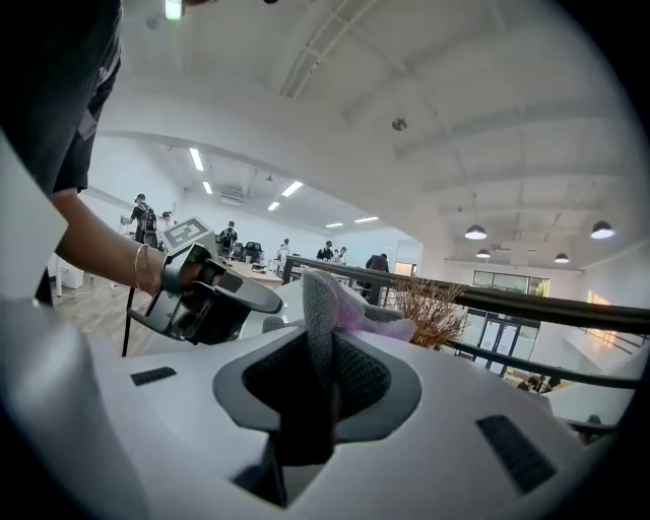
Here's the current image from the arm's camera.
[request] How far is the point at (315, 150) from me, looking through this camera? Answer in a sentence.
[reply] It's about 2.14 metres away.
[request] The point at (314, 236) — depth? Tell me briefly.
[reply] About 6.30 metres.
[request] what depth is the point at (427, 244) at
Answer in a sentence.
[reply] That's 4.40 metres.
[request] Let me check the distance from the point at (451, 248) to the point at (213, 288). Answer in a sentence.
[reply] It comes to 7.59 metres.
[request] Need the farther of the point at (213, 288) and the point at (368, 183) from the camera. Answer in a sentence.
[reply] I think the point at (368, 183).
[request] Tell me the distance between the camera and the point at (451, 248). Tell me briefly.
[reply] 5.31 metres from the camera.
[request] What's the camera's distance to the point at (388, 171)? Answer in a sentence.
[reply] It's about 2.96 metres away.
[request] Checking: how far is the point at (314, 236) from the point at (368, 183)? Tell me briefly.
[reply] Best guess: 3.79 metres.
